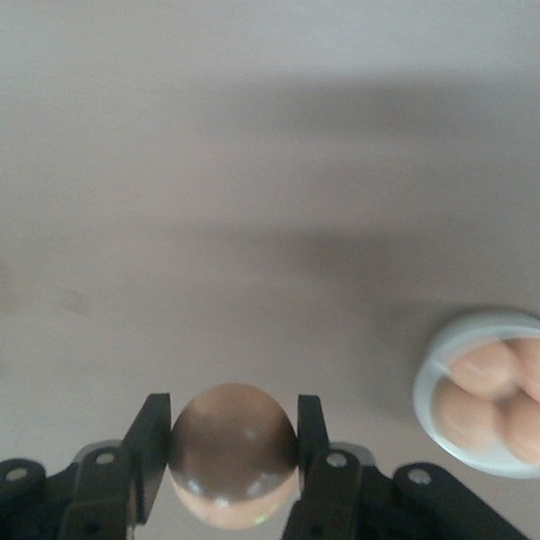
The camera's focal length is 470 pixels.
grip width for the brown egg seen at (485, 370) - 4.2 cm
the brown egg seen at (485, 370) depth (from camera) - 30.0 cm
